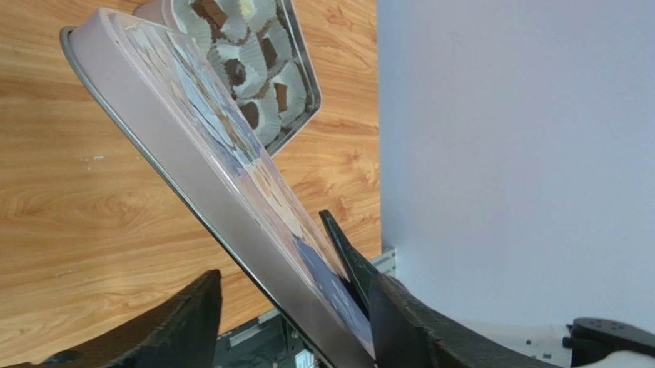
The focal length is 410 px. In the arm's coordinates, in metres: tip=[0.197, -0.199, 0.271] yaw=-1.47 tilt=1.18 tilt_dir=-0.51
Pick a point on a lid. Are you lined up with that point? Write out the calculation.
Lid: at (210, 151)
Going straight down, the gripper lands at: (294, 280)
Offset right in the picture: about -0.036 m
Offset up in the picture: about 0.042 m
Picture right, in the arm's axes = (cos(yaw), sin(yaw)) = (cos(-1.47), sin(-1.47)) = (0.101, -0.995)
Picture up, in the arm's axes = (-sin(yaw), cos(yaw)) = (0.995, 0.101)
Move = offset right * picture right + offset up * picture up = -0.036 * (0.101, -0.995) + 0.042 * (0.995, 0.101) = (0.038, 0.040) m
New position = tip + move = (0.197, -0.199) + (0.038, 0.040) = (0.235, -0.159) m
Distance to move = sqrt(0.038^2 + 0.040^2) = 0.055 m
Lined up (within 0.02 m)? 0.055 >= 0.02, so no
